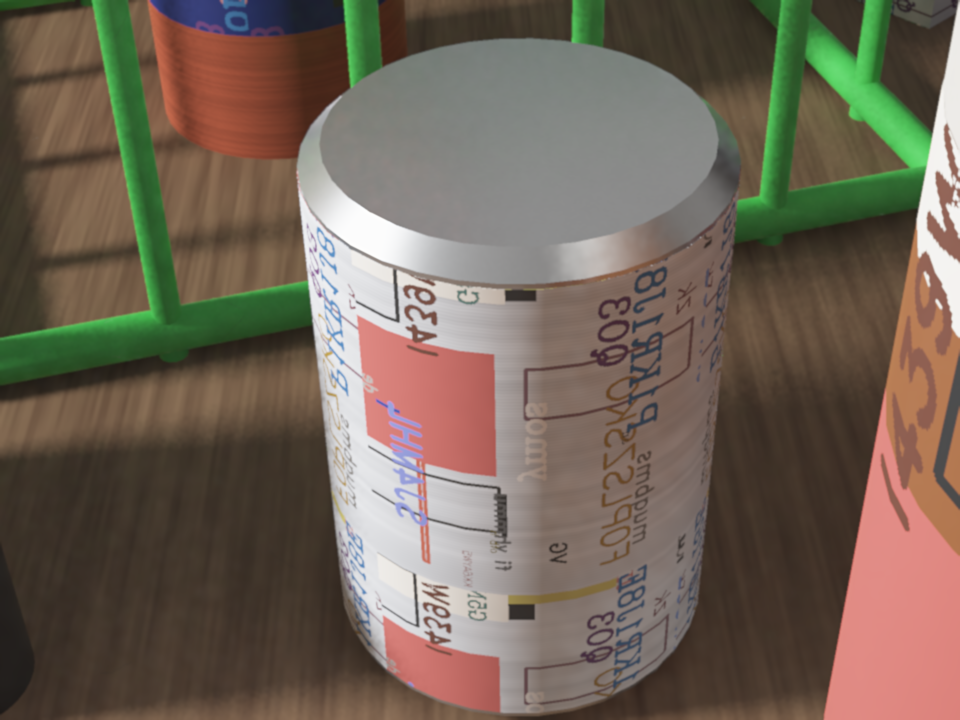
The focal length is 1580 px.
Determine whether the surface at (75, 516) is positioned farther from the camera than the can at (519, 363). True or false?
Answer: True
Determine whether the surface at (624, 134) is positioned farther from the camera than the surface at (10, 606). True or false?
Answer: False
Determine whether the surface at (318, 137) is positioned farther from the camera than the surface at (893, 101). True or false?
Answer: False
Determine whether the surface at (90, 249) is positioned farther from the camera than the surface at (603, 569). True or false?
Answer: True
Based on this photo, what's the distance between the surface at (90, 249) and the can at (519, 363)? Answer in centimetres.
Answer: 21.9
